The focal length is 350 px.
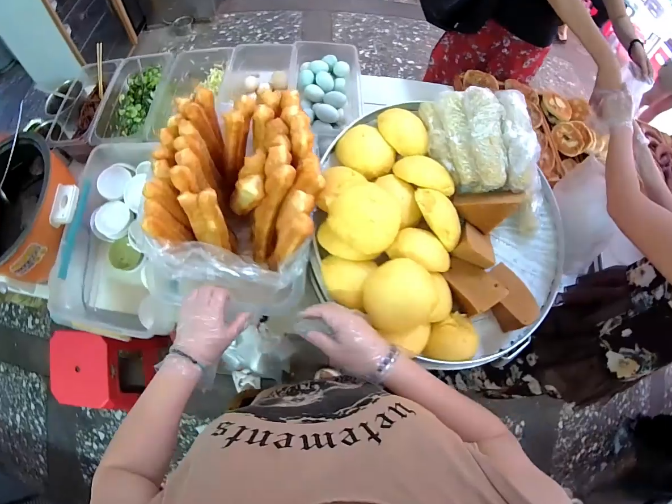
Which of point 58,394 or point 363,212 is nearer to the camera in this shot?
point 363,212

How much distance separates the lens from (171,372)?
1.341ft

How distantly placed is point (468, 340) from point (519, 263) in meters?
0.22

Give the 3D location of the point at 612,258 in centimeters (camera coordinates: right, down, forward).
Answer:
(77.4, 2.8, 74.1)

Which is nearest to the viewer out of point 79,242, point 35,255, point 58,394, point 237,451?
point 237,451

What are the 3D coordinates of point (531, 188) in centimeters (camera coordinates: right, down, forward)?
(38.7, -11.8, 59.9)

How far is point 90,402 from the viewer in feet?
2.92

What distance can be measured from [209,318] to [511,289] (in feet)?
1.59

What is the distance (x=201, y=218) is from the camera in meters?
0.57

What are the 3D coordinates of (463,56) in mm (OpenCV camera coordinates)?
(460, -666, 1017)

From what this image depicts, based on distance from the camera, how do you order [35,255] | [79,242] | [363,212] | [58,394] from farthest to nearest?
1. [58,394]
2. [79,242]
3. [35,255]
4. [363,212]

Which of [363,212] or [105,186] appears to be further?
[105,186]

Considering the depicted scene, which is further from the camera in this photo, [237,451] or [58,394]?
[58,394]

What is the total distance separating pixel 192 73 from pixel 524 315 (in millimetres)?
1009

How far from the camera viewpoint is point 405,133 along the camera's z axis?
62.0 centimetres

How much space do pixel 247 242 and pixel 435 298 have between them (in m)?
0.43

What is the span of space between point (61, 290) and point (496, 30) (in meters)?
1.41

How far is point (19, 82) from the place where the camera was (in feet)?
5.95

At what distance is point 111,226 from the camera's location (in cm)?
71.1

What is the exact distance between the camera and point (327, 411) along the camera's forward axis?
32.3cm

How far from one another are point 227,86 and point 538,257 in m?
0.80

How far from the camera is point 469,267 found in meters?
0.57

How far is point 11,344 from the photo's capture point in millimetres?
1284
